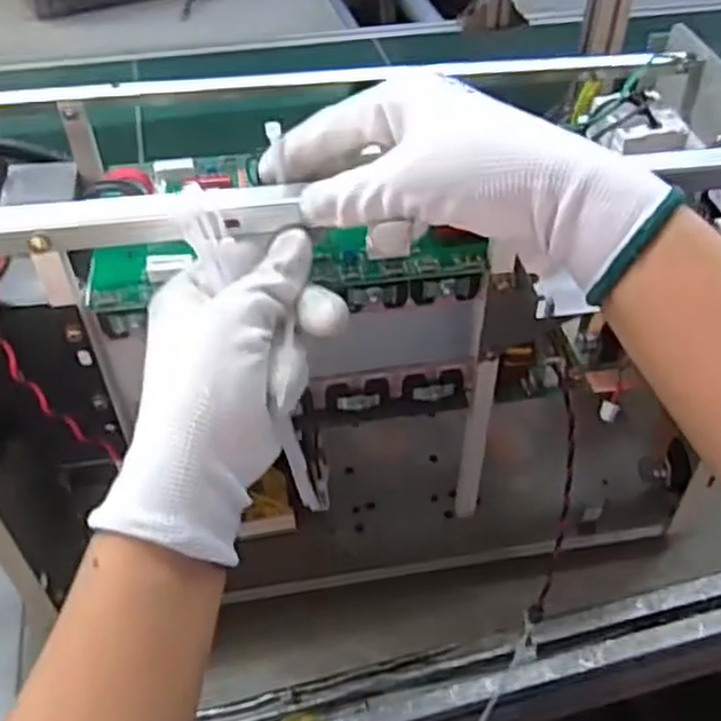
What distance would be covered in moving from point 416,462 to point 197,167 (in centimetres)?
28.7

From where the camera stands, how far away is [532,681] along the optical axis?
51.2 centimetres

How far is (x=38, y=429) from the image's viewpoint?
459 millimetres

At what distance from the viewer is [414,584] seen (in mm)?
553

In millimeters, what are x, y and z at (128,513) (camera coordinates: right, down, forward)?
(-87, 57, 303)

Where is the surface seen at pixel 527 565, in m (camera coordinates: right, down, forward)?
(0.118, 0.142, 0.539)

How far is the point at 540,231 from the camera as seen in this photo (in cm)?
29.8

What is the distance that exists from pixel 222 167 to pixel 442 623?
0.335 meters

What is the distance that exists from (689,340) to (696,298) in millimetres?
16

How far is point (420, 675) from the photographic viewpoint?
1.706ft

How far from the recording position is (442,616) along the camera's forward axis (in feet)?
1.767

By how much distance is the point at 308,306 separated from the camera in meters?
0.344

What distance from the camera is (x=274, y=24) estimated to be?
1230mm

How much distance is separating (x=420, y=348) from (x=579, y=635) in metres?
0.233

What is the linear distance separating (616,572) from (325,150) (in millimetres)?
395

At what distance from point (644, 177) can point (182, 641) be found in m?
0.253

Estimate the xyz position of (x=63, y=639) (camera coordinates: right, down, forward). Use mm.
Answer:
(-109, 102, 298)

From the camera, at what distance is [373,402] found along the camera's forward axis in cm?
46.5
